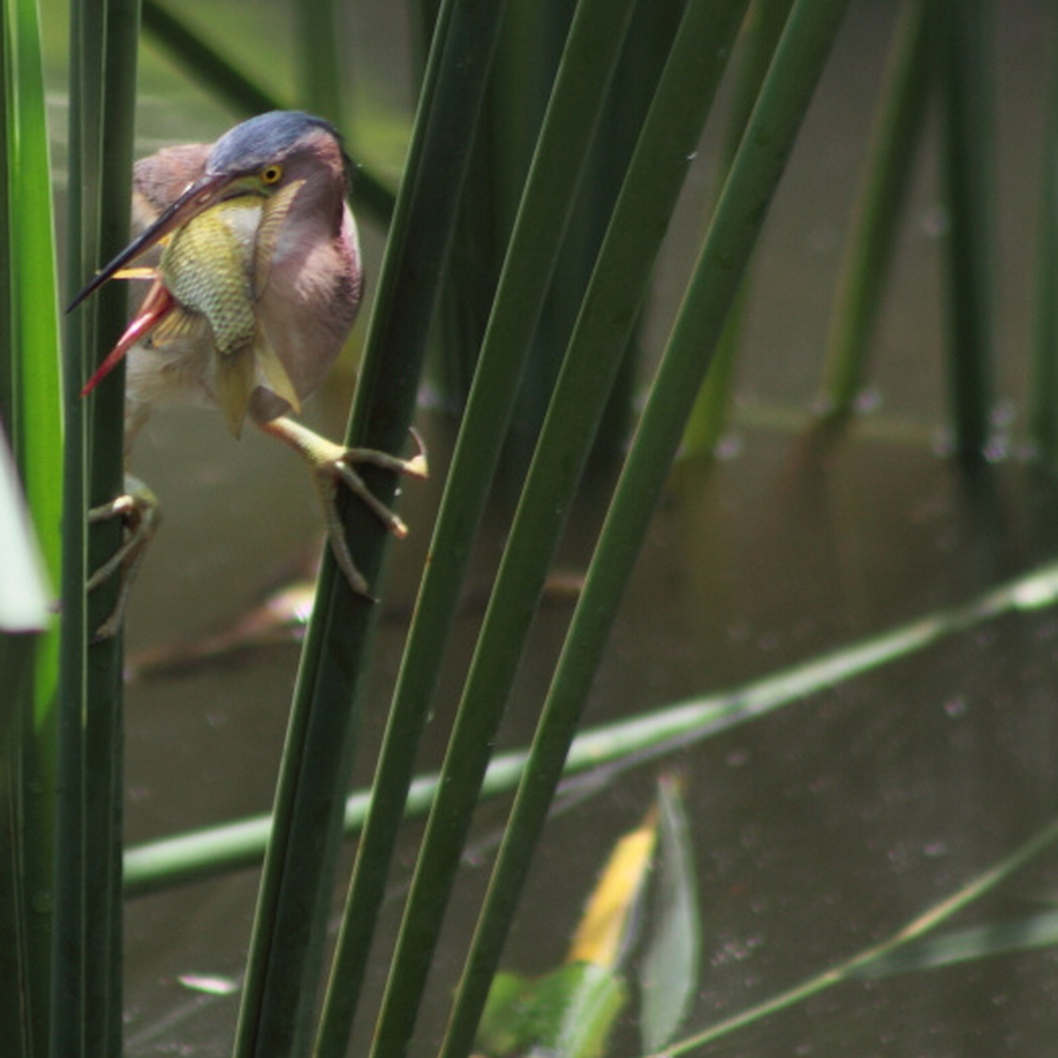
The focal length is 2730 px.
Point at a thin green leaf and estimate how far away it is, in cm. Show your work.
Pixel: (671, 927)
Opposite edges: (660, 1048), (677, 782)
Apparent span = √((677 − 660)² + (1048 − 782)²) = 267 px
Physical span ≈ 7.0 cm
Distance = focal length × physical span ÷ apparent span = 2730 × 7.0 ÷ 267 = 71.6 cm
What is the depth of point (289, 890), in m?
0.513
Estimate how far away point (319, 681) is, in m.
0.511
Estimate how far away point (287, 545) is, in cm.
96.0
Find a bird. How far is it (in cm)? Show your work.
Pixel: (244, 307)
Opposite edges: (118, 620), (240, 124)
Apparent span = √((240 − 118)² + (620 − 124)²) = 511 px
Physical span ≈ 11.1 cm
Distance = focal length × physical span ÷ apparent span = 2730 × 11.1 ÷ 511 = 59.3 cm
